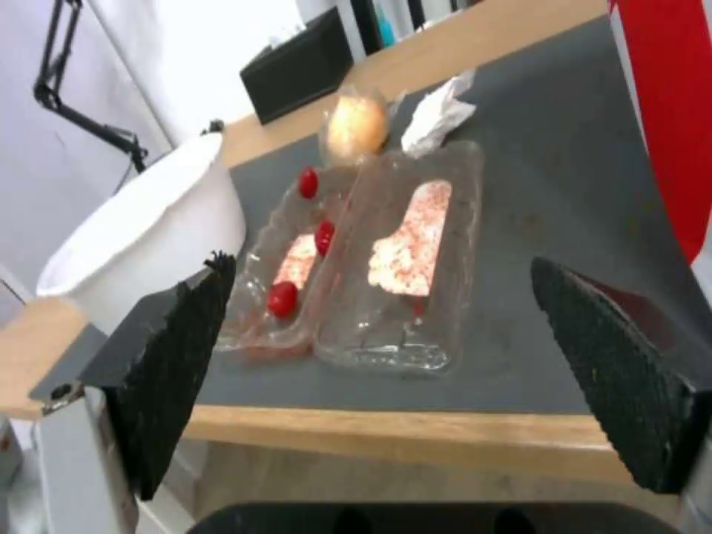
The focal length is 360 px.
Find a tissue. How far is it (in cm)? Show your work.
Location: (438, 113)
Edge pixels: (402, 149), (472, 81)
Size in pixels = sqrt((472 - 402)^2 + (149 - 81)^2) = 98 px
True size ≈ 10.3 cm
Distance from the camera = focal length * true size / size in pixels = 360 * 10.3 / 98 = 37.8 cm
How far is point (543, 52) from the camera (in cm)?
42.8
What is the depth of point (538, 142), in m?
0.322
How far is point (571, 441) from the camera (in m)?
0.169
